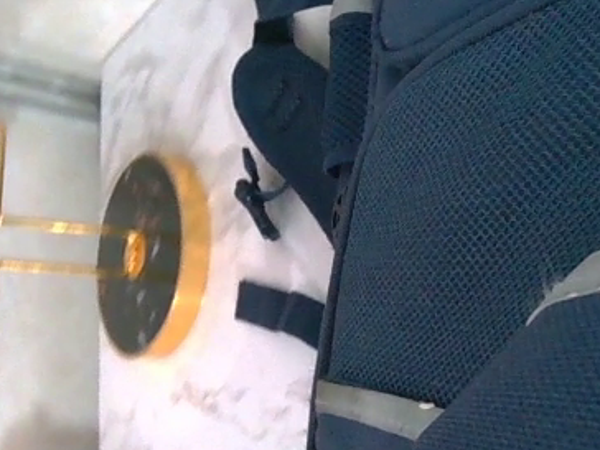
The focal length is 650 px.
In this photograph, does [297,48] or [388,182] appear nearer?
[388,182]

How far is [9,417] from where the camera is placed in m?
0.594

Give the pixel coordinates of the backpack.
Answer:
(597, 126)

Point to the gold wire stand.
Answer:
(154, 254)

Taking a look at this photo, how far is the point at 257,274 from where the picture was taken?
1.299 ft

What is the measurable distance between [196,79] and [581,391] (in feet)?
1.457

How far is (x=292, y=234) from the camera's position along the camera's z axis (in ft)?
1.222

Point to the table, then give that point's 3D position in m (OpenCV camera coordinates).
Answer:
(187, 424), at (-0.078, 0.138, 0.443)

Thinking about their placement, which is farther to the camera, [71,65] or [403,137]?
[71,65]

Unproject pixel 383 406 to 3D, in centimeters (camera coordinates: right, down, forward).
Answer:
(2.1, 4.7, 16.3)

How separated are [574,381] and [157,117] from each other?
1.620 ft

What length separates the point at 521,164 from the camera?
0.145 metres

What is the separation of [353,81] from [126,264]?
286mm

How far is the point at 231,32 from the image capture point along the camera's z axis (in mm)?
458

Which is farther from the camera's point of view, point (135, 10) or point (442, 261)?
point (135, 10)

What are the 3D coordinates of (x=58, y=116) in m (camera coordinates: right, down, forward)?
(-0.251, -0.112, 0.698)

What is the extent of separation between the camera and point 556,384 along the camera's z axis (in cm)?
8.5

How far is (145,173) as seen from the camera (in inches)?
19.47

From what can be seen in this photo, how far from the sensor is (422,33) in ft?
0.652

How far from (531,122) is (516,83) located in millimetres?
11
